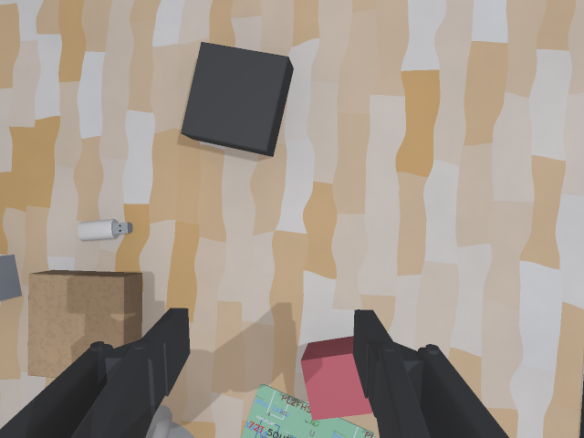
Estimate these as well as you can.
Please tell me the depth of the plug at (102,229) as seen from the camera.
29.3 centimeters.
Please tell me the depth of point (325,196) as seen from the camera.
27.5 centimeters.
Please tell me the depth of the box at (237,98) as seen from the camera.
26.3 centimeters.
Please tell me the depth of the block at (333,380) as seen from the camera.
23.7 centimeters.
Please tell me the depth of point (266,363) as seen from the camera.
28.2 centimeters.
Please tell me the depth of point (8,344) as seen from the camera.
31.8 centimeters.
